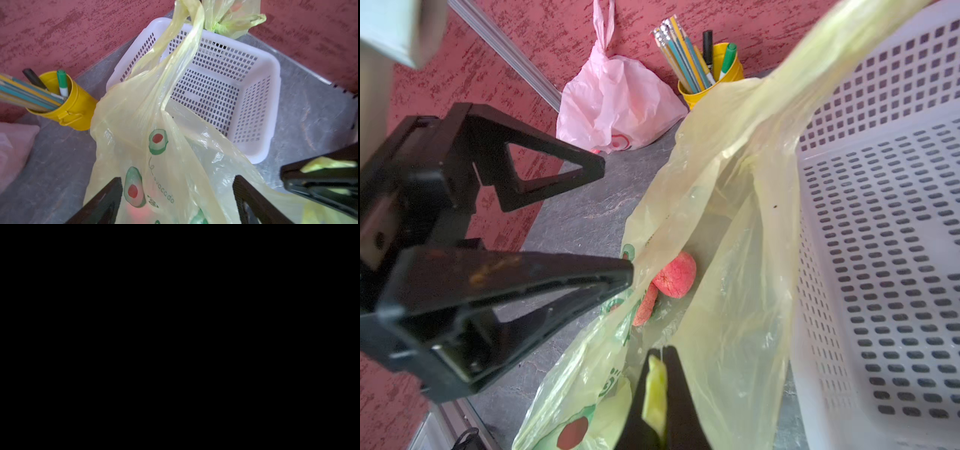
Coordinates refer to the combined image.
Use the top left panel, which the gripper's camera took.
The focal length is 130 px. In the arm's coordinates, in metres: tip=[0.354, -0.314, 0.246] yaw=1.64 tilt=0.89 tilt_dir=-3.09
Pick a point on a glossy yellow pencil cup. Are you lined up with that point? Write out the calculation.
Glossy yellow pencil cup: at (75, 108)
Where the gripper would land if lowered straight down: (175, 175)
Offset right in the picture ≈ -0.215 m
Offset up in the picture ≈ 0.122 m
Picture right, in the arm's axes = (cos(yaw), sin(yaw)) = (cos(1.64), sin(1.64)) = (-0.069, 0.998)
Picture up, in the arm's axes = (-sin(yaw), cos(yaw)) = (-0.998, -0.069)
Move = offset right × picture right + offset up × picture up = -0.215 × (-0.069, 0.998) + 0.122 × (-0.998, -0.069) = (-0.107, -0.223) m
Target = tip + move = (0.354, -0.314) + (-0.107, -0.223) = (0.247, -0.537) m
Length of the move = √((-0.107)² + (-0.223)²) = 0.247 m
Lined up (within 0.02 m)? 0.247 ≥ 0.02, so no
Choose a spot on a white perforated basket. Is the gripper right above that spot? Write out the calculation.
White perforated basket: at (274, 77)
Where the gripper would land if lowered straight down: (175, 175)
Offset right in the picture ≈ 0.230 m
Offset up in the picture ≈ 0.193 m
Picture right, in the arm's axes = (cos(yaw), sin(yaw)) = (cos(1.64), sin(1.64)) = (-0.069, 0.998)
Picture up, in the arm's axes = (-sin(yaw), cos(yaw)) = (-0.998, -0.069)
Move = offset right × picture right + offset up × picture up = 0.230 × (-0.069, 0.998) + 0.193 × (-0.998, -0.069) = (-0.208, 0.216) m
Target = tip + move = (0.354, -0.314) + (-0.208, 0.216) = (0.146, -0.098) m
Length of the move = √((-0.208)² + 0.216²) = 0.300 m
Lined up (within 0.02 m)? 0.300 ≥ 0.02, so no
